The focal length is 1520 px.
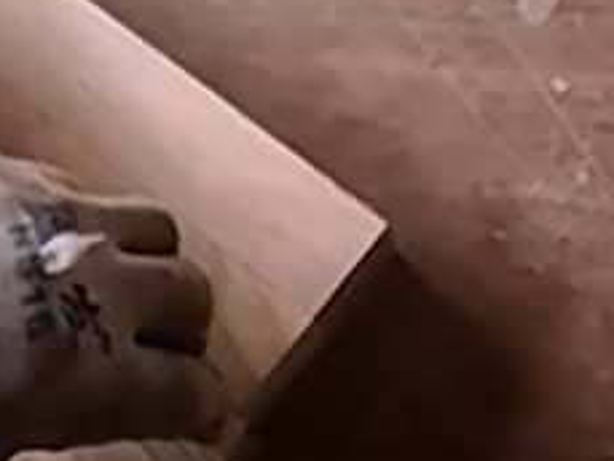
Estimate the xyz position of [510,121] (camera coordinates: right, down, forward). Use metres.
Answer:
(0.078, -0.042, 0.579)

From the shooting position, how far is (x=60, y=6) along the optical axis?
0.569 metres

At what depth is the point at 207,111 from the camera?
1.830ft

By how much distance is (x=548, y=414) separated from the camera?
0.549m

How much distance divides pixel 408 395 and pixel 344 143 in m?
0.101

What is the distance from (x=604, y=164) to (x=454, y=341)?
0.291 ft

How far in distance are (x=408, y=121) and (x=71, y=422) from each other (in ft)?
0.690

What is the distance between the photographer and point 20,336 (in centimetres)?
40.1

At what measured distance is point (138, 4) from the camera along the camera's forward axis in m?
0.610

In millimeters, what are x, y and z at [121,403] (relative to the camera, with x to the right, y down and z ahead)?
(-51, 48, 430)

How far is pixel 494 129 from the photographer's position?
0.578m

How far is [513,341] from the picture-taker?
0.559 metres

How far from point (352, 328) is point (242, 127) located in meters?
0.084

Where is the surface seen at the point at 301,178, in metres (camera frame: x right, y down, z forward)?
(-0.002, -0.018, 0.540)

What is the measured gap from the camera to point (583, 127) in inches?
22.63

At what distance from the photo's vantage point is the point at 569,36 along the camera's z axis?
583 millimetres
